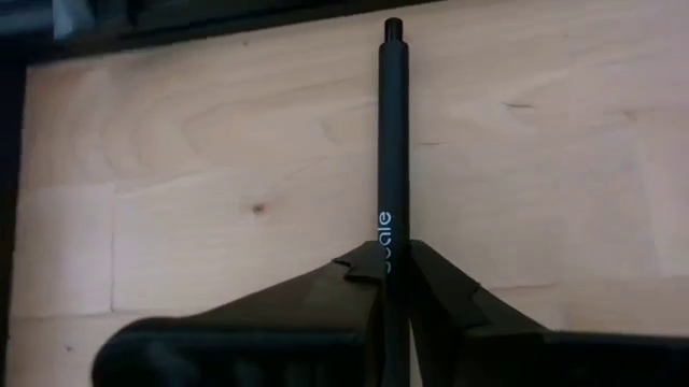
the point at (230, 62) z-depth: 11 centimeters.
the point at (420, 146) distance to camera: 10 centimeters.
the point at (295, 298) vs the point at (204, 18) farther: The point at (204, 18).
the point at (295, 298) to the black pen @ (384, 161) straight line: 5 centimeters.
